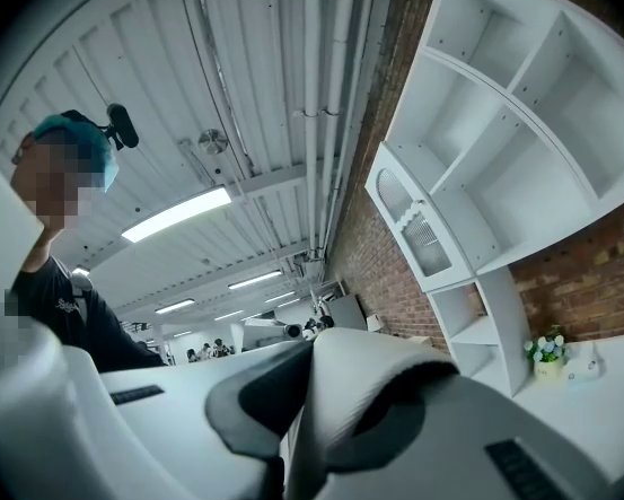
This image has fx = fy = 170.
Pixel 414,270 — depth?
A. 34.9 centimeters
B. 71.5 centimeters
B.

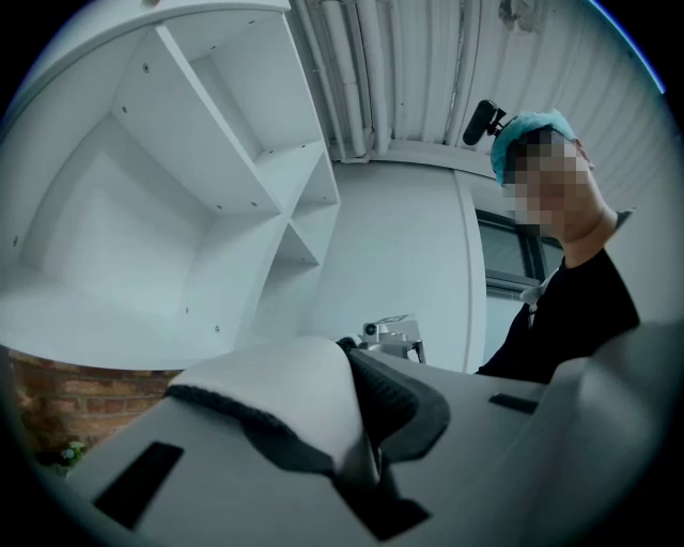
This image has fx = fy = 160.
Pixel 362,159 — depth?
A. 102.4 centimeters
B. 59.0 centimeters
A.

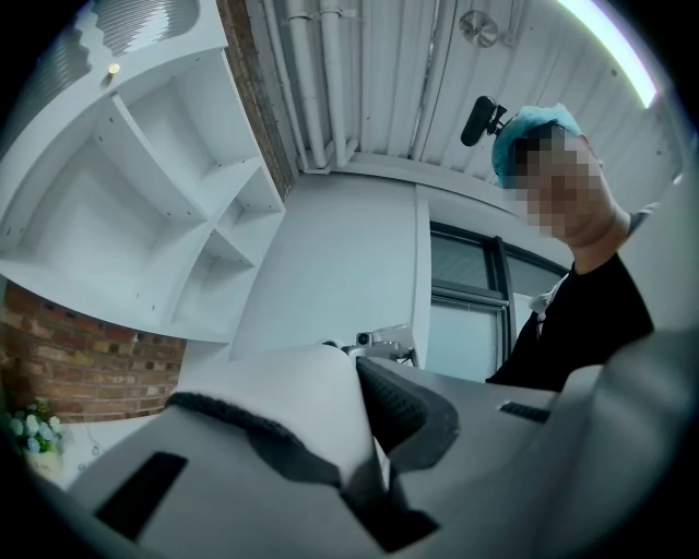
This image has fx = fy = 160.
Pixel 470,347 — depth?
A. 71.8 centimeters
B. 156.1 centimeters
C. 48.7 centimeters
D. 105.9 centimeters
D.

